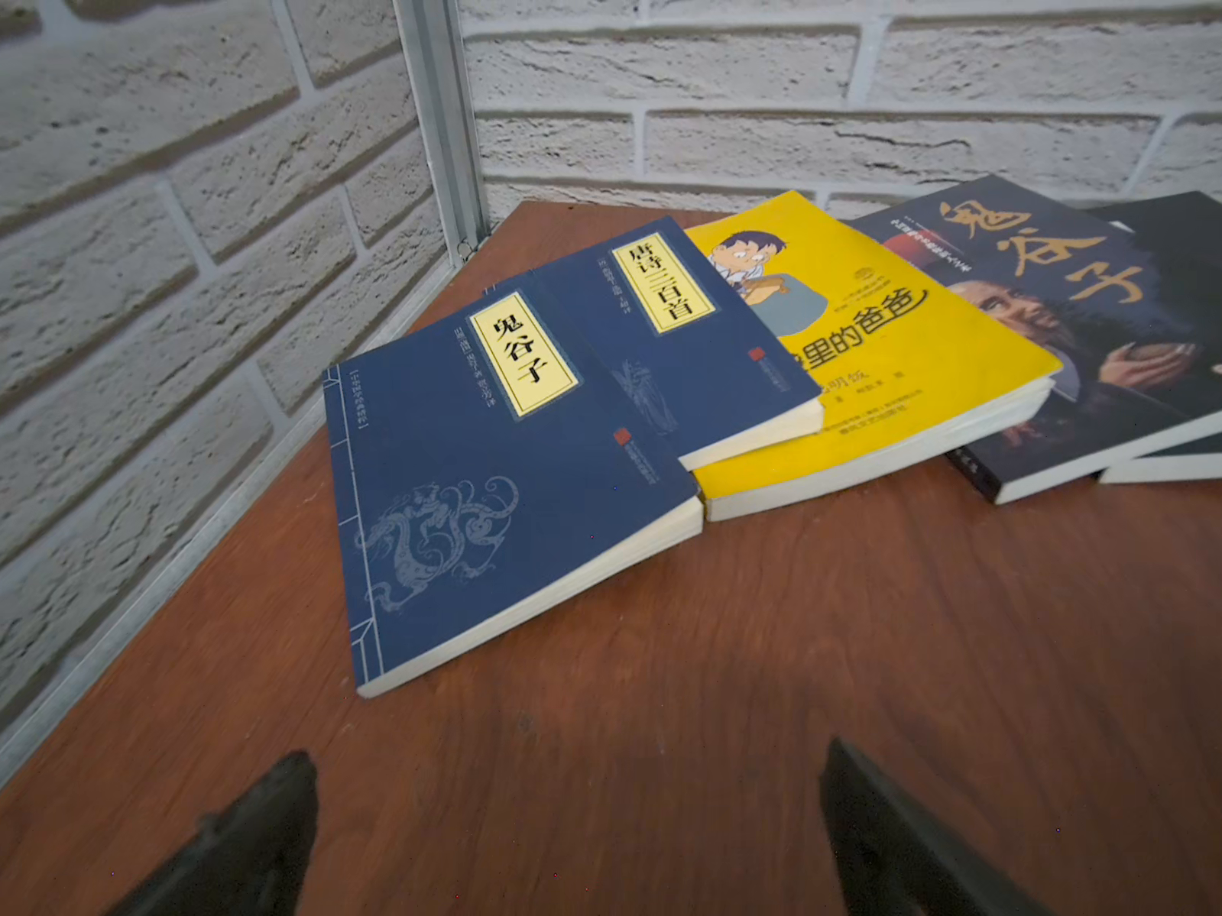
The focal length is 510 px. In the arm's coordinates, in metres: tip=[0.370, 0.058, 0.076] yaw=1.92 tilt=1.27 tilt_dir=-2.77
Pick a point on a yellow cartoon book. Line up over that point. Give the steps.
Yellow cartoon book: pixel (928, 377)
Where the gripper would land: (593, 849)
Offset right in the picture ≈ 0.141 m
Offset up in the picture ≈ 0.139 m
Picture right, in the arm's axes = (cos(yaw), sin(yaw)) = (cos(1.92), sin(1.92)) = (-0.342, 0.940)
Picture up, in the arm's axes = (-sin(yaw), cos(yaw)) = (-0.940, -0.342)
Move = offset right × picture right + offset up × picture up = 0.141 × (-0.342, 0.940) + 0.139 × (-0.940, -0.342) = (-0.179, 0.085) m
Target = tip + move = (0.370, 0.058) + (-0.179, 0.085) = (0.191, 0.143) m
Distance to move = √((-0.179)² + 0.085²) = 0.198 m
Lined up before moving (within 0.02 m)? 0.198 ≥ 0.02, so no
